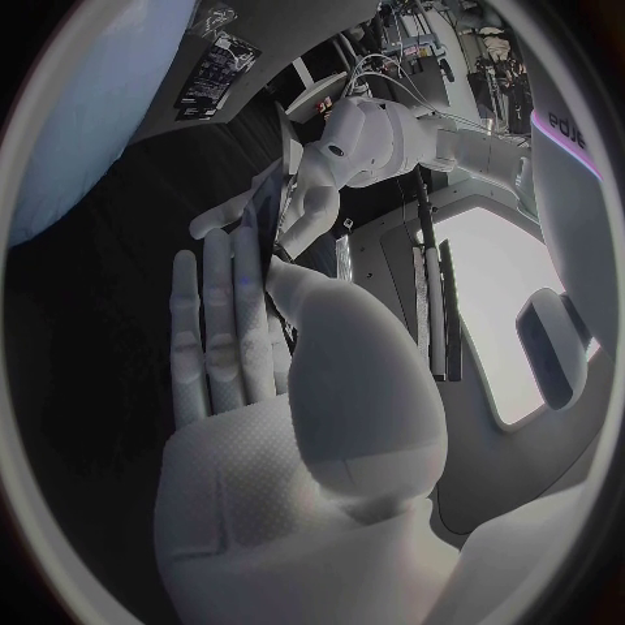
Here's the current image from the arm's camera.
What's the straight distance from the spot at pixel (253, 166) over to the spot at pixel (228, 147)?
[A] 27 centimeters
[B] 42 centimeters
A
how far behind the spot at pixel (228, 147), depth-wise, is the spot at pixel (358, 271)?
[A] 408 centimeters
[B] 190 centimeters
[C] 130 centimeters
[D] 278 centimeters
C
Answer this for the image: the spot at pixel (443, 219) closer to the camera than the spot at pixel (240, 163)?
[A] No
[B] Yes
A
